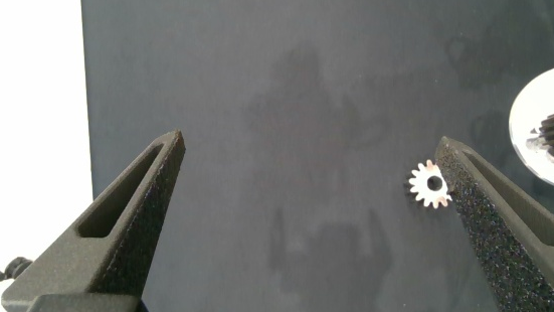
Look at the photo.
Report the depth value at the surface at (357,125).
(A) 39 cm
(B) 74 cm
(A)
How far is the surface at (236,161) from me, looking through this camera?
(A) 19 cm
(B) 40 cm
(C) 88 cm
(D) 8 cm
(B)
Is the surface at (498,275) further away from the camera than the surface at (270,8)?
(A) Yes
(B) No
(B)
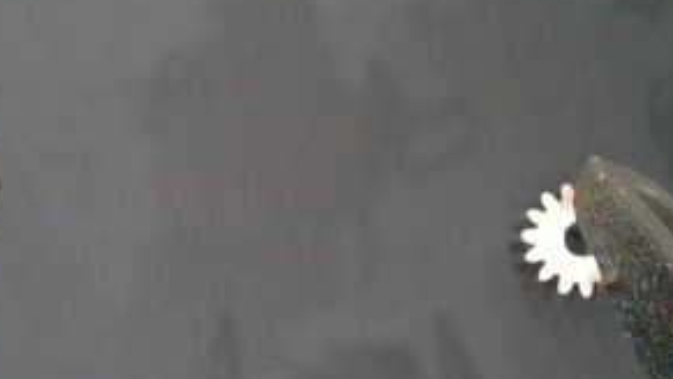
Report the depth value at the surface at (560,241).
(A) 131 cm
(B) 85 cm
(C) 56 cm
(D) 36 cm
(D)
How far is the surface at (271,278) from me, looking through this camera?
(A) 38 cm
(B) 63 cm
(A)
Is the surface at (632,232) further away from the camera than the surface at (408,320)?
(A) No
(B) Yes
(A)
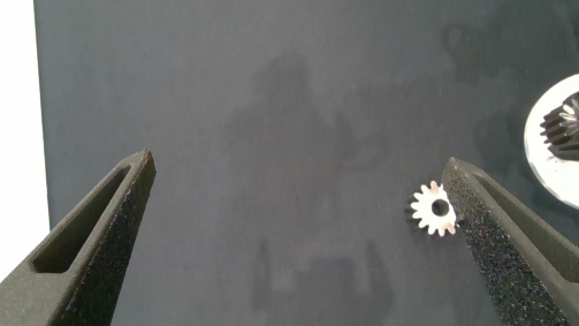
Report the depth value at the surface at (275,298).
(A) 69 cm
(B) 20 cm
(C) 37 cm
(D) 11 cm
(C)
How far is the surface at (359,119) from me, looking through this camera?
(A) 20 cm
(B) 40 cm
(B)
Is the surface at (568,312) further away from the camera than the surface at (465,293)?
(A) Yes
(B) No
(B)
